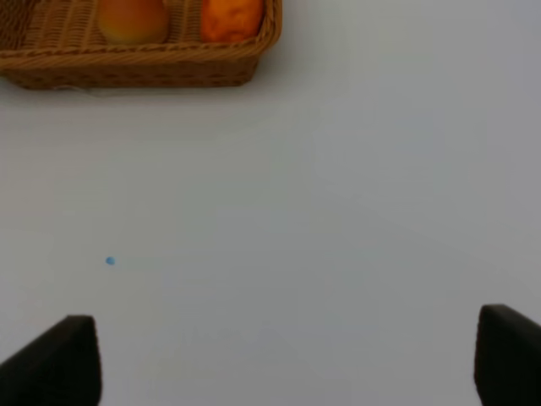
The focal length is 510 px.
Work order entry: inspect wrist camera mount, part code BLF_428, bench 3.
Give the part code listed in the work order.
BLF_428

Would you say the point at column 230, row 19 lies more than 300 millimeters from where the camera is? Return a boolean.
true

Which is the closer of the two, the spot at column 39, row 318 or the tan basket at column 128, row 71?
the spot at column 39, row 318

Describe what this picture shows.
A brown woven basket holding two rounded, orange-toned items sits at the upper left of a mostly bare pale surface, with dark gripper tips at the lower corners.

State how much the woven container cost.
The photo can't show its price.

What's the length of the vector from the point at column 230, row 19 to the tan basket at column 128, row 71? Measure in mm.
102 millimeters

